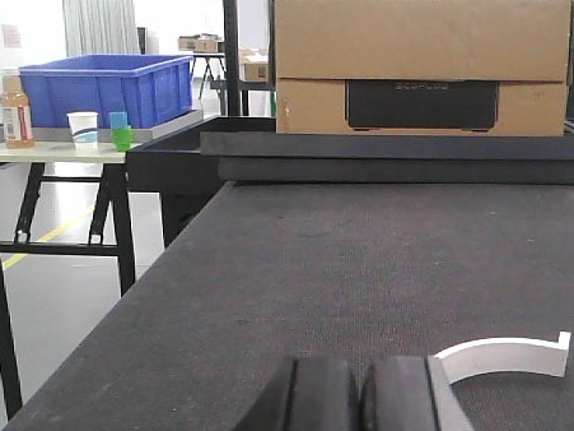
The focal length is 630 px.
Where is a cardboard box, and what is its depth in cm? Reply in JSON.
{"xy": [421, 63], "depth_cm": 99.4}
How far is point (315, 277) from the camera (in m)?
0.641
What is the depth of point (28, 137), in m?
1.526
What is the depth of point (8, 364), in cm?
157.6
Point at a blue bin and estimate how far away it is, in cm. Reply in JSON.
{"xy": [102, 86], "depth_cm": 158.5}
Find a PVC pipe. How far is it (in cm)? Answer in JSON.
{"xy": [505, 357], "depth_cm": 46.1}
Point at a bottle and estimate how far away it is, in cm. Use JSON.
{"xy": [15, 109], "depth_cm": 147.6}
